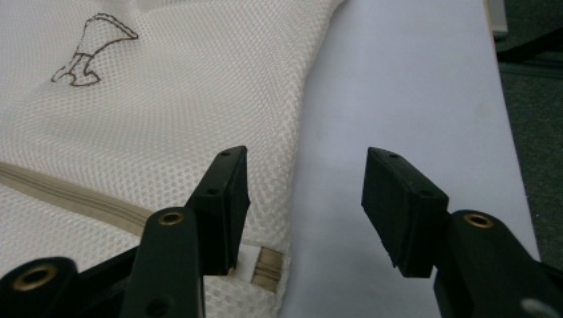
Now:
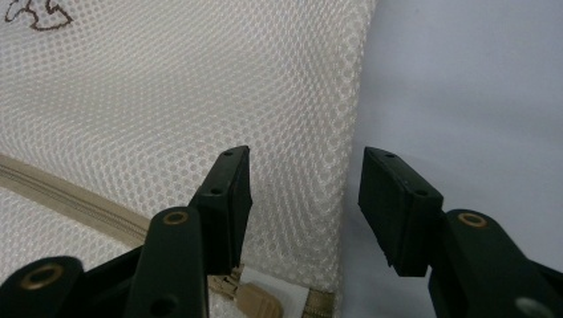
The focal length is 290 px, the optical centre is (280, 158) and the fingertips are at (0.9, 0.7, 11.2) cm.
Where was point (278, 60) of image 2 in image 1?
[247, 100]
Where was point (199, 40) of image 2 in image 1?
[192, 90]
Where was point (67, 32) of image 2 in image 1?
[95, 87]
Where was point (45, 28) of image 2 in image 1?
[80, 85]
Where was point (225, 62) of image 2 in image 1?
[209, 103]
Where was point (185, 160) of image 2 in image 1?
[174, 169]
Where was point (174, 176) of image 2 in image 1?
[166, 180]
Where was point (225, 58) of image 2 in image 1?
[210, 100]
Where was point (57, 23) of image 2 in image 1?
[89, 81]
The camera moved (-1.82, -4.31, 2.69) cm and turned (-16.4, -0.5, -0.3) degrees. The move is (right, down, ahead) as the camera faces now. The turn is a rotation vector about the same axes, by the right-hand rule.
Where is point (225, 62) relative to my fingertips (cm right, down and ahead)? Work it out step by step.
Same point in image 1: (209, 103)
Lens distortion: small
Without the rotation = (209, 103) rotated by (16.4, 0.5, 0.3) degrees = (205, 9)
Parallax in y = 9 − 62 = -53 px
Pixels from centre = 9 − 158 = -149 px
Depth = (focal length × move down − pixels from centre × move ahead) / parallax = (290 × (-4.31) − (-149) × 2.69) / (-53) = (-1249.9 − (-400.81)) / (-53) = -849.09 / (-53) = 16.0 cm
Right of the camera = (x − centre x) × depth / focal length = (225 − 280) × 16.0 / 290 = -3.0 cm
Down from the camera = (y − centre y) × depth / focal length = (62 − 158) × 16.0 / 290 = -5.3 cm
Offset = (right, down, depth) − fingertips = (-3.0, -5.3, 16.0) − (0.9, 0.7, 11.2) = (-3.9, -6.0, 4.8) cm
Would closing now pinch that exact spot? no
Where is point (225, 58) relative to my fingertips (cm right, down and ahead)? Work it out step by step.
Same point in image 1: (210, 100)
Lens distortion: small
Without the rotation = (210, 100) rotated by (16.4, 0.5, 0.3) degrees = (206, 6)
Parallax in y = 6 − 58 = -52 px
Pixels from centre = 6 − 158 = -152 px
Depth = (focal length × move down − pixels from centre × move ahead) / parallax = (290 × (-4.31) − (-152) × 2.69) / (-52) = (-1249.9 − (-408.88)) / (-52) = -841.02 / (-52) = 16.2 cm
Right of the camera = (x − centre x) × depth / focal length = (225 − 280) × 16.2 / 290 = -3.1 cm
Down from the camera = (y − centre y) × depth / focal length = (58 − 158) × 16.2 / 290 = -5.6 cm
Offset = (right, down, depth) − fingertips = (-3.1, -5.6, 16.2) − (0.9, 0.7, 11.2) = (-4.0, -6.3, 5.0) cm
Would closing now pinch that exact spot? no
